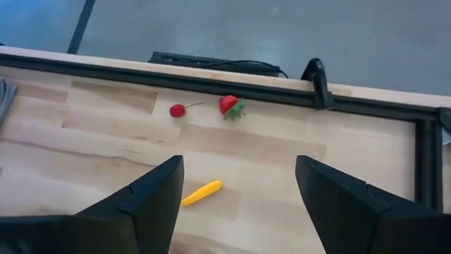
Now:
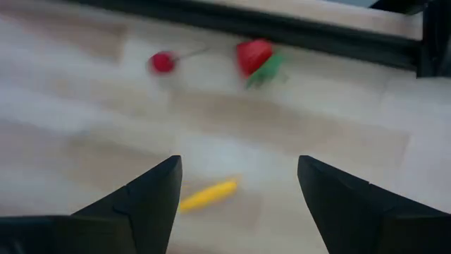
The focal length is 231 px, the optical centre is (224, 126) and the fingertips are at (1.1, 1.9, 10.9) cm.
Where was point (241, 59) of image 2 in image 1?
[220, 106]
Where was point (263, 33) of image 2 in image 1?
[232, 93]
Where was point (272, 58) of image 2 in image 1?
[237, 104]
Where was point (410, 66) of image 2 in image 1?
[313, 105]
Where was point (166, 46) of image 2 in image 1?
[179, 102]
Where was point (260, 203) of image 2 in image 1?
[238, 198]
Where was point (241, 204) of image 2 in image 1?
[225, 200]
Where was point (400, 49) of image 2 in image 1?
[306, 96]
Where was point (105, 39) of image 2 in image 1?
[144, 99]
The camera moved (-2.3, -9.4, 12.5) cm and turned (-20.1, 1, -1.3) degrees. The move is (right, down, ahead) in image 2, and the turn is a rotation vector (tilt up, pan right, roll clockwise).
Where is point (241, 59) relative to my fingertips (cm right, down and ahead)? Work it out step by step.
In image 1: (220, 106)
Lens distortion: small
With the camera's turn undone = (220, 106) rotated by (20.1, -1, 1.3) degrees = (217, 18)
Disparity in y = 18 - 59 = -41 px
Pixels from centre = 18 - 126 = -108 px
Depth = (focal length * move down - pixels from centre * move ahead) / disparity = (231 * (-9.4) - (-108) * 12.5) / (-41) = (-2171.4 - (-1350)) / (-41) = -821.4 / (-41) = 20.0 cm
Right of the camera = (x - centre x) * depth / focal length = (241 - 224) * 20.0 / 231 = 1.5 cm
Down from the camera = (y - centre y) * depth / focal length = (59 - 126) * 20.0 / 231 = -5.8 cm
From the fingertips = (right, down, depth) - fingertips = (1.5, -5.8, 20.0) - (1.1, 1.9, 10.9) = (0.4, -7.7, 9.1) cm
Would closing now pinch that exact spot? no
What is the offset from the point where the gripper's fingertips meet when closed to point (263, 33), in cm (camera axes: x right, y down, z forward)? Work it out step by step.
In image 1: (232, 93)
Lens distortion: small
With the camera's turn undone = (232, 93) rotated by (20.1, -1, 1.3) degrees = (231, 2)
Disparity in x = 231 - 263 = -32 px
Pixels from centre = 231 - 224 = 7 px
Depth = (focal length * move right - pixels from centre * move ahead) / disparity = (231 * (-2.3) - 7 * 12.5) / (-32) = (-531.3 - 87.5) / (-32) = -618.8 / (-32) = 19.3 cm
Right of the camera = (x - centre x) * depth / focal length = (263 - 224) * 19.3 / 231 = 3.3 cm
Down from the camera = (y - centre y) * depth / focal length = (33 - 126) * 19.3 / 231 = -7.8 cm
From the fingertips = (right, down, depth) - fingertips = (3.3, -7.8, 19.3) - (1.1, 1.9, 10.9) = (2.2, -9.7, 8.4) cm
Would closing now pinch that exact spot? no
